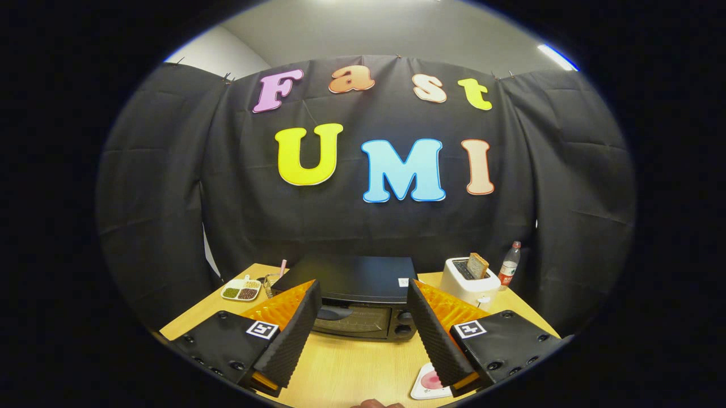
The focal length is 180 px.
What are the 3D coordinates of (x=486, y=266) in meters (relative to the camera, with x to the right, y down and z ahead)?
(0.312, 0.180, 0.382)

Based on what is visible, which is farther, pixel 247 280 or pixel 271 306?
pixel 247 280

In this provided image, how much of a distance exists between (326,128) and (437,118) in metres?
0.50

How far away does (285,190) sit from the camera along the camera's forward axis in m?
0.73

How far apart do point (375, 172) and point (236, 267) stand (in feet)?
3.16

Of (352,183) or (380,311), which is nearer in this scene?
(380,311)

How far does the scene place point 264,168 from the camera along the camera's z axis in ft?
2.38

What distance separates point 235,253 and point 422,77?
4.767ft

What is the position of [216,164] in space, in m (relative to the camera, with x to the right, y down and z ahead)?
(-0.847, -0.269, 0.721)

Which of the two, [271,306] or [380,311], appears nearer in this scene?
[271,306]

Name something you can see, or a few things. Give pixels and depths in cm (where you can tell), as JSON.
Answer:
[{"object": "wooden bench", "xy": [351, 368]}, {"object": "bread slice", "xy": [477, 266], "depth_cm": 42.0}]

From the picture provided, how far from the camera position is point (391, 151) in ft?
2.33

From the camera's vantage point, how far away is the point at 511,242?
2.315 feet

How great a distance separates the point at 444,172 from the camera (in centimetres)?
71.5

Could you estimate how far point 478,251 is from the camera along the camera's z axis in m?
0.75

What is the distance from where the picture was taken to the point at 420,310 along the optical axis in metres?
0.10

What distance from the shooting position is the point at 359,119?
2.294 feet

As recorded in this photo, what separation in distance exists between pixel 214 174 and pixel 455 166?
1232 millimetres
